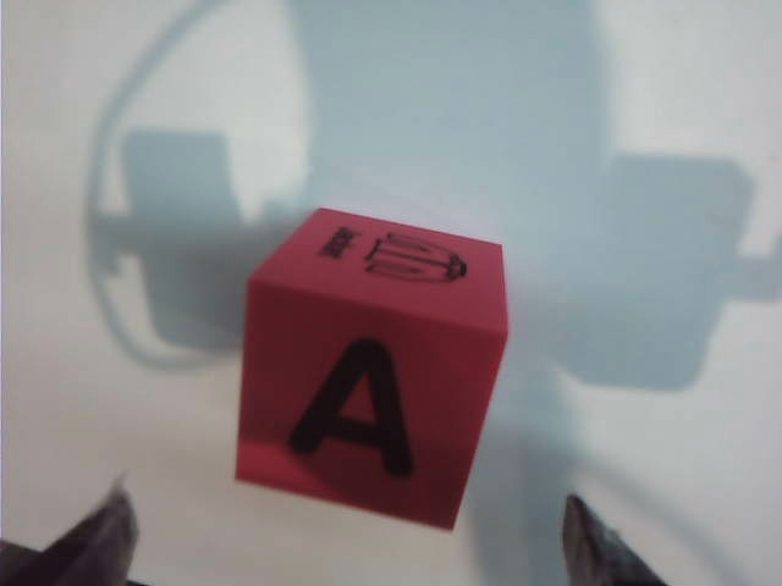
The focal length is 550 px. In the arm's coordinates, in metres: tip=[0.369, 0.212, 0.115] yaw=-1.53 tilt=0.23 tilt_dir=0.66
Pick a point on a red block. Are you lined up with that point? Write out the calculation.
Red block: pixel (375, 329)
Going straight down, the gripper lands at: (372, 428)
Gap right in the picture ≈ 0.001 m
Gap up in the picture ≈ 0.024 m
Picture right, in the arm's axes = (cos(yaw), sin(yaw)) = (cos(-1.53), sin(-1.53)) = (0.041, -0.999)
Picture up, in the arm's axes = (-sin(yaw), cos(yaw)) = (0.999, 0.041)
Move = gap right × picture right + gap up × picture up = 0.001 × (0.041, -0.999) + 0.024 × (0.999, 0.041) = (0.024, 0.000) m
New position = tip + move = (0.369, 0.212) + (0.024, 0.000) = (0.393, 0.212) m
Distance to move = √(0.024² + 0.000²) = 0.024 m
Lined up (within 0.02 m)? 0.024 ≥ 0.02, so no
